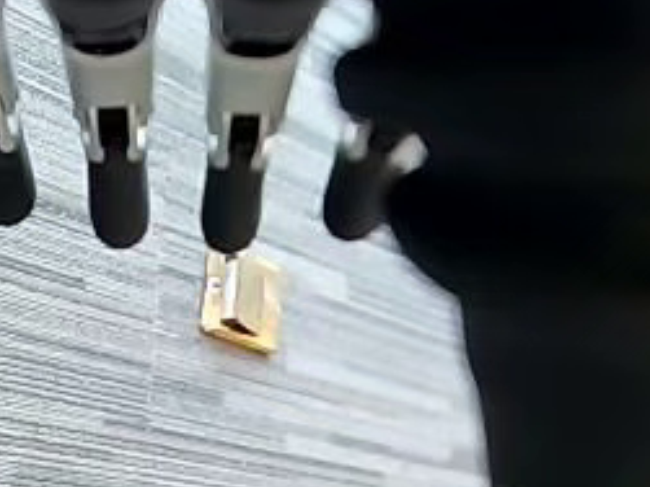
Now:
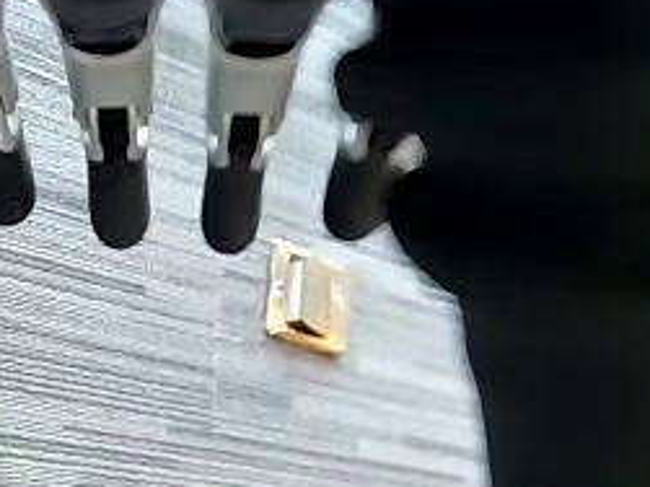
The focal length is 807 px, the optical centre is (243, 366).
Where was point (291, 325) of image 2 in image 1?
[225, 322]
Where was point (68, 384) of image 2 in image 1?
[5, 375]
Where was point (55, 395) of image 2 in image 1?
out of view
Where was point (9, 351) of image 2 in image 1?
out of view
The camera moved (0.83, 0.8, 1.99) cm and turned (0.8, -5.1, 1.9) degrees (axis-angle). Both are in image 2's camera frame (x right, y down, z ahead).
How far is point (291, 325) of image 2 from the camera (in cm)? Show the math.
Same point in image 1: (225, 322)
Lens distortion: small
Without the rotation = (225, 322) rotated by (-0.8, 5.1, -1.9) degrees = (296, 333)
Shift in y = 333 - 325 = 8 px, too small to triangulate
Estimated depth ~ 83.6 cm
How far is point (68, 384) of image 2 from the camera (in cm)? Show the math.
Same point in image 1: (5, 375)
Lens distortion: small
Without the rotation = (5, 375) rotated by (-0.8, 5.1, -1.9) degrees = (82, 393)
Shift in x = 82 - 68 = 14 px
Pixels from centre = 82 - 243 = -161 px
Depth = (focal length * move right - pixels from centre * move ahead) / shift = (807 * 0.83 - (-161) * 1.99) / 14 = (669.81 - (-320.39)) / 14 = 990.2 / 14 = 70.7 cm
